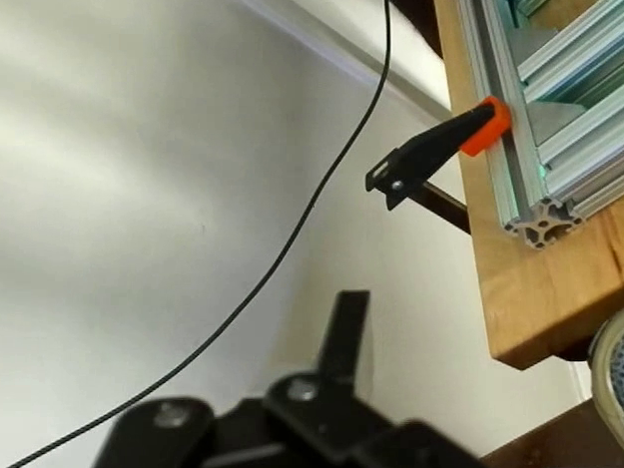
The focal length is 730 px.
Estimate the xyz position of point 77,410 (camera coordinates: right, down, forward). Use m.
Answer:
(-0.191, 0.147, 0.656)

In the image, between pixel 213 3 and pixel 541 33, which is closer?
pixel 541 33

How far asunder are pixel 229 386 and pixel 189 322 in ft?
0.254

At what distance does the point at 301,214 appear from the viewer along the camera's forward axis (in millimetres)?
995

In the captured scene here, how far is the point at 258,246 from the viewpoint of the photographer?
0.908 m

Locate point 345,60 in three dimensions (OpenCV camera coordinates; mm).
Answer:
(62, -310, 1310)

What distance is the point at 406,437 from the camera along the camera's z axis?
95 millimetres

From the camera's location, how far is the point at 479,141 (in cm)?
45.7

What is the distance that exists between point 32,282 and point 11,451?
0.154 m

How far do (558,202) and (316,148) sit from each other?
72.1cm

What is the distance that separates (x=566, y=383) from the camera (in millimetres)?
1198

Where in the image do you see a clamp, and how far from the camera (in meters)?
(440, 144), 0.465 meters

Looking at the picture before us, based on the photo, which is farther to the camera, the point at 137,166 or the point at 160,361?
the point at 137,166

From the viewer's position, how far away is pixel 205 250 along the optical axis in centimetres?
85.0

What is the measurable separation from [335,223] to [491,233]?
559 mm

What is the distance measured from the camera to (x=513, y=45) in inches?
18.93

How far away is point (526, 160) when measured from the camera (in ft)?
1.392

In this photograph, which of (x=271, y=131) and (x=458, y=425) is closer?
(x=458, y=425)
